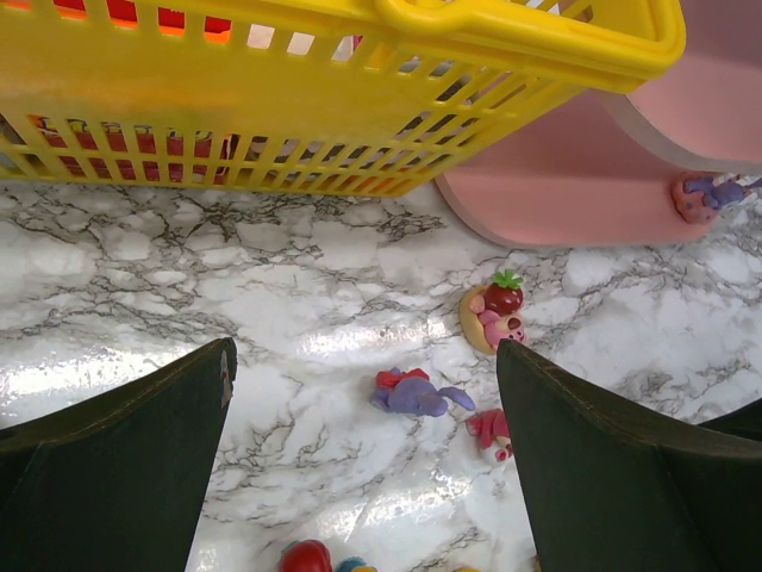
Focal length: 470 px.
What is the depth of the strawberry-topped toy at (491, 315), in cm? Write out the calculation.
Physical span ~ 6.0 cm
Opposite edges: (490, 283), (493, 352)
Span in the image = sqrt((493 - 490)**2 + (352 - 283)**2) = 69 px
Depth = focal length * physical span / span in the image = 470 * 6.0 / 69 = 40.9 cm
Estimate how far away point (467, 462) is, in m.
0.389
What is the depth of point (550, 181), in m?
0.455
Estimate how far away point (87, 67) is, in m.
0.183
